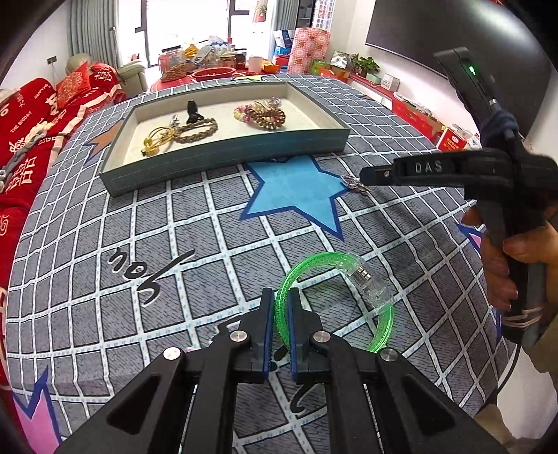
Prompt: Along the viewing direction, how far away is pixel 432,225?
Response: Roughly 0.201 m

Prompt: i need the depth for pixel 373,203
Response: Roughly 0.207 m

Prompt: Report the depth value at pixel 210,359.
Response: Roughly 0.060 m

Prompt: From the camera, how far is pixel 260,73?
Response: Roughly 0.880 m

Prompt: Given 0.2 m, is pixel 287,112 nearer the camera than that? Reply YES or NO.
Response: NO

